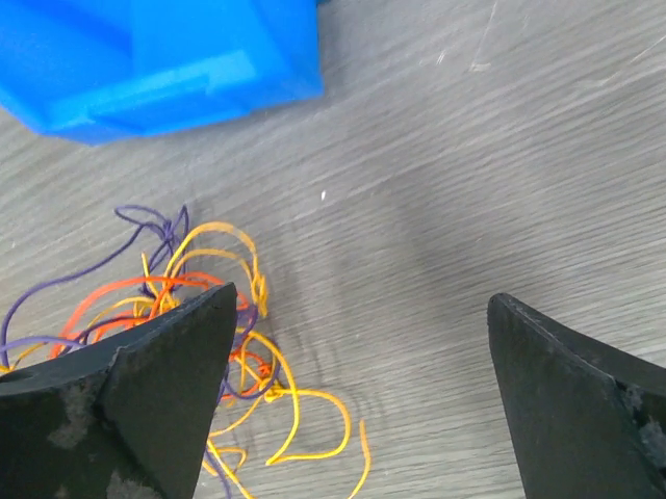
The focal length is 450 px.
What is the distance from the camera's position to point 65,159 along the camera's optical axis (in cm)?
31.9

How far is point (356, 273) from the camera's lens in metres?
0.22

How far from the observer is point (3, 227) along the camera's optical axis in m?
0.35

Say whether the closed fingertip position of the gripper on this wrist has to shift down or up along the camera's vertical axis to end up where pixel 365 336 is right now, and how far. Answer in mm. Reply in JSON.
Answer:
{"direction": "down", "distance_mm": 25}

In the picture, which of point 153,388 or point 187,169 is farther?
point 187,169

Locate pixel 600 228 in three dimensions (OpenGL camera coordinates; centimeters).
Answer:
(11.1, 0.9, -17.7)

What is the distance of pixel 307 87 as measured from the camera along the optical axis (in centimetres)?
20.0

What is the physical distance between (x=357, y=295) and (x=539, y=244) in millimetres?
89

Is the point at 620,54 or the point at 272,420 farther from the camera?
the point at 272,420

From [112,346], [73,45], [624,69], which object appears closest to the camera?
[112,346]

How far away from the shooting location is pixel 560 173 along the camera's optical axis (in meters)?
0.18

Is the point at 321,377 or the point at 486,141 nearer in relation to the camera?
the point at 486,141

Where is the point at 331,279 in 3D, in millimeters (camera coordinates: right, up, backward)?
(0, -15, -230)

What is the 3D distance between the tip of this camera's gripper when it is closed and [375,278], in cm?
7.2

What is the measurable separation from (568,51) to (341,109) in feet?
0.35

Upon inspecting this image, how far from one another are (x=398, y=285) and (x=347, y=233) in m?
0.04

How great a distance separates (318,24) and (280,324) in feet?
0.52

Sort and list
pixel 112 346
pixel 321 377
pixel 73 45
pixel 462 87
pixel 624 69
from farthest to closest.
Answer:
pixel 73 45 → pixel 321 377 → pixel 462 87 → pixel 624 69 → pixel 112 346

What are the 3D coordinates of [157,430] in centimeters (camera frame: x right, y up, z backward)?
(-3.8, -3.9, -10.0)

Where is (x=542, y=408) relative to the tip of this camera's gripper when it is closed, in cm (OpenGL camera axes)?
(4.0, -2.0, 4.8)

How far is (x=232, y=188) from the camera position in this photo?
0.26 m

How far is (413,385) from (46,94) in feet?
0.77

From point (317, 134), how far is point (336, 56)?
41mm

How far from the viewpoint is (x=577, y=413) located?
84 mm

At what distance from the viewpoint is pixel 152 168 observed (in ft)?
0.93

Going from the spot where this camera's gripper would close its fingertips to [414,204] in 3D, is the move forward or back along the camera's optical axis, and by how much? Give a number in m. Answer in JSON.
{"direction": "forward", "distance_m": 0.062}

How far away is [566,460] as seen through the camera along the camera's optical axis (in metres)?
0.09
